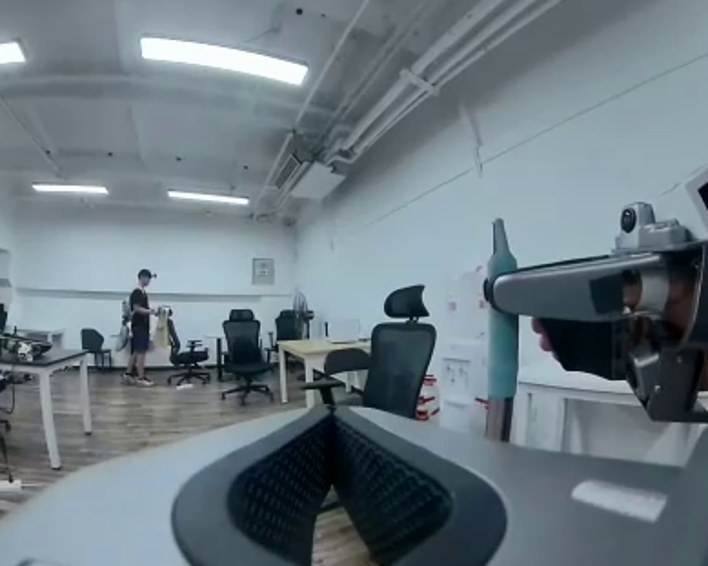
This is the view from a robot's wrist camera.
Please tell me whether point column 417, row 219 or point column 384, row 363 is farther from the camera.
point column 417, row 219

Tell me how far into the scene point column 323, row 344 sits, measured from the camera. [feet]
roughly 9.3 feet

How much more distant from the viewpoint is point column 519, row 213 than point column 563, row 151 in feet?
roughly 1.0 feet

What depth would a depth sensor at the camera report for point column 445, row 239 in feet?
roughly 7.7 feet

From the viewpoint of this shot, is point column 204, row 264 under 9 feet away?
no

